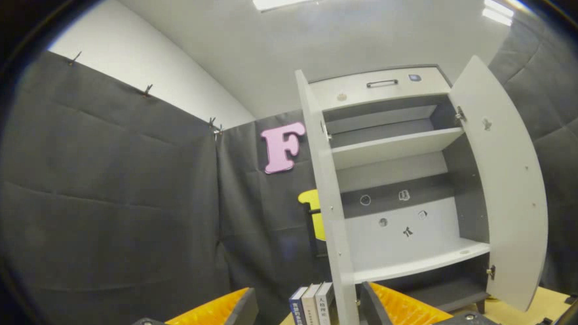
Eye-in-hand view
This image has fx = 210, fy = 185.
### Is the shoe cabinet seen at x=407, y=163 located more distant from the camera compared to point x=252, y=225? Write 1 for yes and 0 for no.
0

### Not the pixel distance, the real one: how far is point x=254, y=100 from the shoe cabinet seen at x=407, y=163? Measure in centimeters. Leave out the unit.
258

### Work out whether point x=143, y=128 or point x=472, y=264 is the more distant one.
point x=143, y=128

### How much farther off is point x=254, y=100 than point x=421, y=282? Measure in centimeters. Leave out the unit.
233

